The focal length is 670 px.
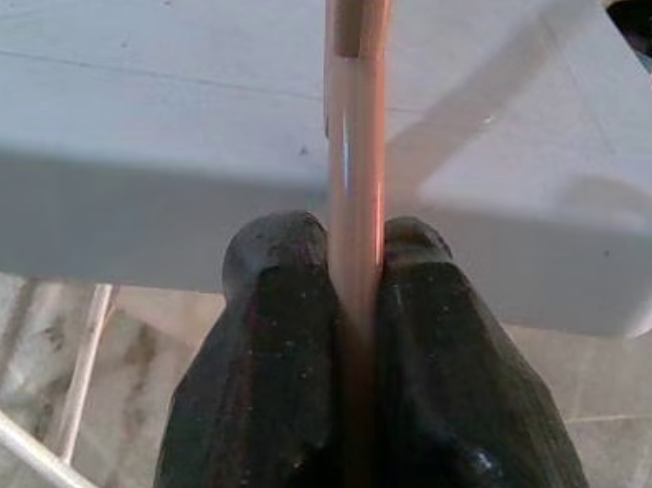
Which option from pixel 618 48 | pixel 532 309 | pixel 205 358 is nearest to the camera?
pixel 205 358

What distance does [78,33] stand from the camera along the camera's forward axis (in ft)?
0.552

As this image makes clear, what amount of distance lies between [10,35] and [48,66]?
1.7cm

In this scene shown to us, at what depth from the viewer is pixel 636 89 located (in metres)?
0.201

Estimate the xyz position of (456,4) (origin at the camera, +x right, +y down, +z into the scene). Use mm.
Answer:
(43, -79, 222)

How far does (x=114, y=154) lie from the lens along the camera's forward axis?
14.3 cm

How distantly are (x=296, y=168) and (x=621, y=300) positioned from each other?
97 millimetres

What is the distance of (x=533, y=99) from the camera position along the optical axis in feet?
0.610

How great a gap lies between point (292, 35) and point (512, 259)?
0.282 feet

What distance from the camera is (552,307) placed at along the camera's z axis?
0.597 feet

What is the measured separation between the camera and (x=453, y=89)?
0.602ft

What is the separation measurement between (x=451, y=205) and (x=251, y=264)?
3.22 inches

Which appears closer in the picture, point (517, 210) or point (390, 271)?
point (390, 271)

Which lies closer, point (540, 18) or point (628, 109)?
point (628, 109)

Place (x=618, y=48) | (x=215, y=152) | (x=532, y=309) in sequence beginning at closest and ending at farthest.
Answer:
(x=215, y=152)
(x=532, y=309)
(x=618, y=48)

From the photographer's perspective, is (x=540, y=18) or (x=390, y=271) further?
(x=540, y=18)

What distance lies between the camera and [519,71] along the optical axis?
0.196 metres

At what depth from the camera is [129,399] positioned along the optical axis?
91.2 cm

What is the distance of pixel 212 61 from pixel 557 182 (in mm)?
91

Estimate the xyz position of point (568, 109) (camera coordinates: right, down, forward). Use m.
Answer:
(0.066, -0.037, 0.185)

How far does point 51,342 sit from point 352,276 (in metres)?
0.968

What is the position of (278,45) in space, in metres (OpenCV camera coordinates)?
(-0.013, -0.054, 0.183)

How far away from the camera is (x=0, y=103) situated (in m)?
0.144
